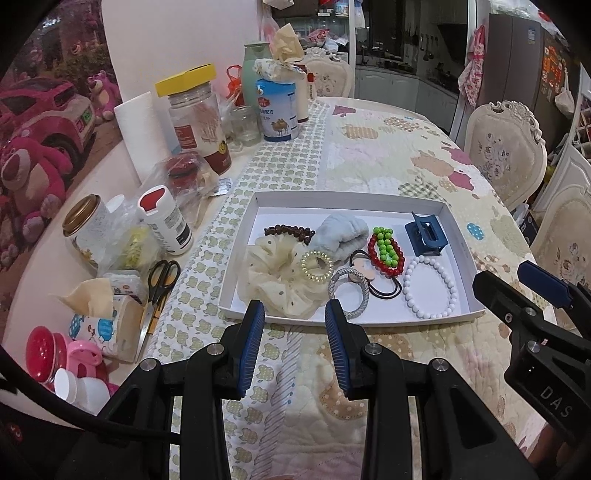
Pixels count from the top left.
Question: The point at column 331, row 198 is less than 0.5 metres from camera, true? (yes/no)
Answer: yes

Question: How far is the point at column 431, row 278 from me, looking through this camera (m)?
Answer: 0.276 metres

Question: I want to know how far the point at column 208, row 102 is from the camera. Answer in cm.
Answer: 36.2 centimetres

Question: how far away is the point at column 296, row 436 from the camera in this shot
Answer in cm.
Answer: 17.5 centimetres

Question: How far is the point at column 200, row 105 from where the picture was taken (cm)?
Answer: 35.1 centimetres

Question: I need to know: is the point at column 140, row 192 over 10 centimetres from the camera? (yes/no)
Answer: yes

